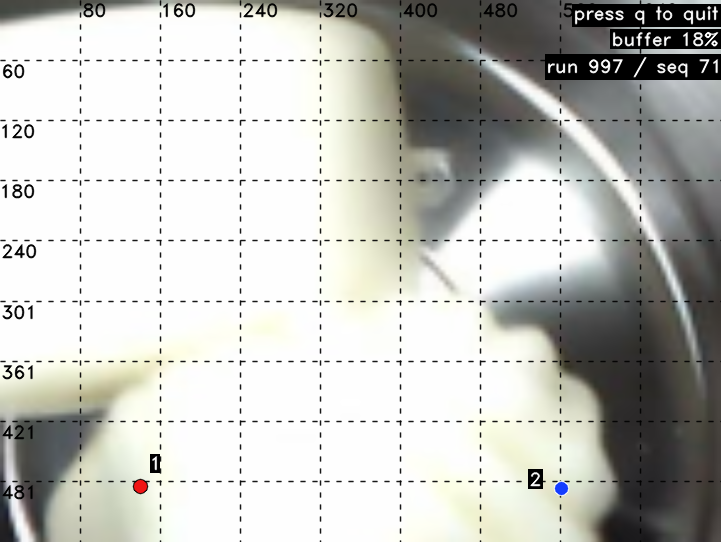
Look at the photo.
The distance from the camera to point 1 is 10.1 cm.
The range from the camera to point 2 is 10.4 cm.
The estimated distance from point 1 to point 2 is 3.5 cm.
